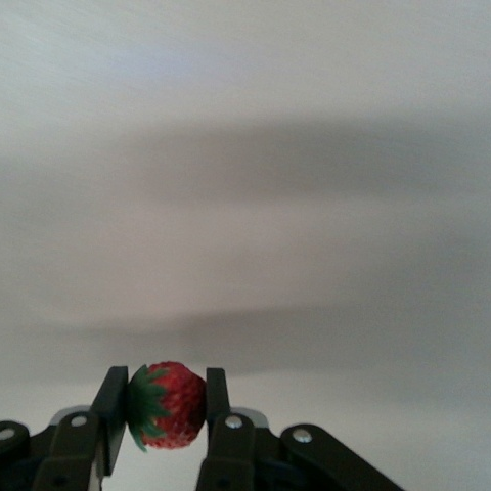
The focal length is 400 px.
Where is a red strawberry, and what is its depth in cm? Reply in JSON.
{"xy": [166, 416], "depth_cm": 12.9}
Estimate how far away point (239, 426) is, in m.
0.115
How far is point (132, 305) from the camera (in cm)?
19.1
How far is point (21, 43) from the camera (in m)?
0.152
